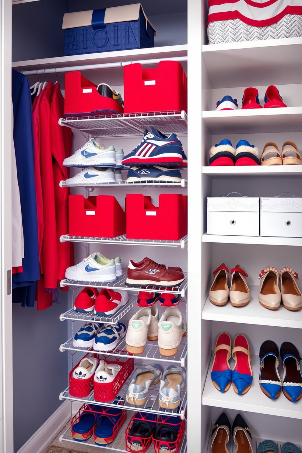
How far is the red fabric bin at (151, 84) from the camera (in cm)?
173.0
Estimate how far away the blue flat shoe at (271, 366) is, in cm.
170.4
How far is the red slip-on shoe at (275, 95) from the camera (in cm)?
169.5
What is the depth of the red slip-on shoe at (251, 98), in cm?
172.9
